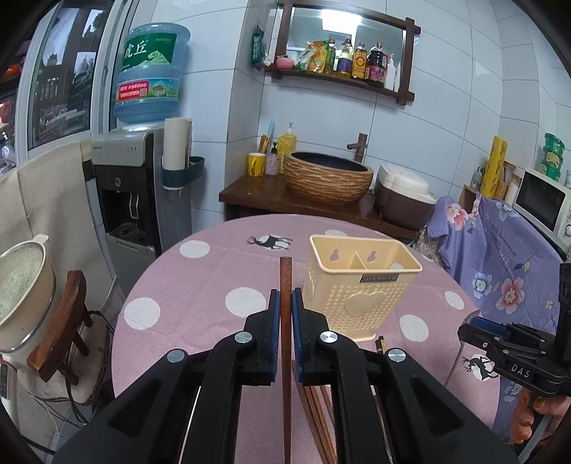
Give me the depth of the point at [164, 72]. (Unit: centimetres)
47.4
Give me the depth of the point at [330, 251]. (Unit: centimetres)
28.3
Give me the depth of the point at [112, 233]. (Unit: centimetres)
70.6
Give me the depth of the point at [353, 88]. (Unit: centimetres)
88.2
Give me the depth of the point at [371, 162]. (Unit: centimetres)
106.3
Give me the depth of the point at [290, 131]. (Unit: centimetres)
100.9
